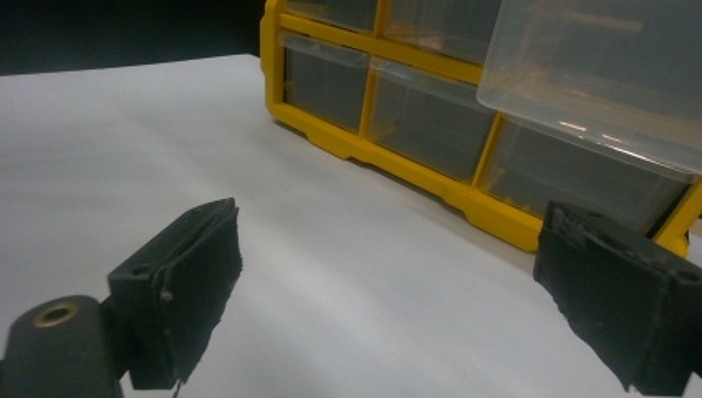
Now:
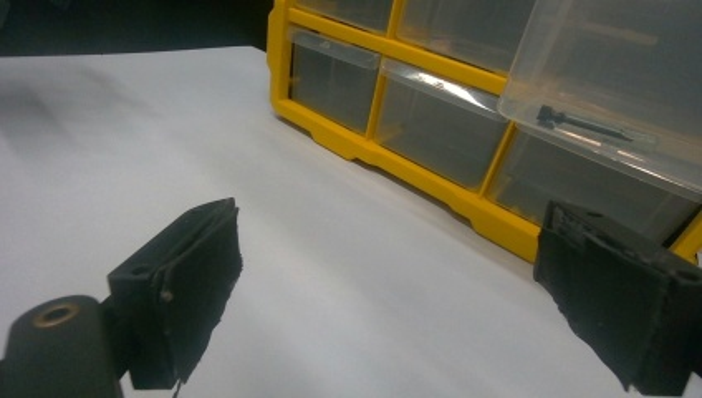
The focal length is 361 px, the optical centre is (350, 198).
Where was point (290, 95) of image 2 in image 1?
[285, 99]
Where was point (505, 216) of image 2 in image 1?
[499, 206]
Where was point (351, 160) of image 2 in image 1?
[346, 158]
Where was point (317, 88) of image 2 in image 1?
[310, 91]
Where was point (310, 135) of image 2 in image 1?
[306, 136]
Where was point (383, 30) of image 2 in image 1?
[370, 30]
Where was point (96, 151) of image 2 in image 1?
[98, 161]
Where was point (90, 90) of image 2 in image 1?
[92, 103]
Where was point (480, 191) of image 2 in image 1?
[473, 183]
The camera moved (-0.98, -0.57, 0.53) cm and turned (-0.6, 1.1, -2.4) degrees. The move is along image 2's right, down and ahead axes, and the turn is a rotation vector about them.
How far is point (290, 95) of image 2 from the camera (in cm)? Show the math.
Match in image 1: (285, 99)
Lens distortion: small
Corrected for the turn = (285, 99) rotated by (0.6, -1.1, 2.4) degrees = (282, 92)
Shift in x = 282 − 290 = -8 px, too small to triangulate
Estimated depth ≈ 40.9 cm
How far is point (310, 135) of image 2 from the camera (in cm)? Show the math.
Match in image 1: (306, 136)
Lens distortion: small
Corrected for the turn = (306, 136) rotated by (0.6, -1.1, 2.4) degrees = (302, 130)
Shift in x = 302 − 310 = -8 px, too small to triangulate
Estimated depth ≈ 40.4 cm
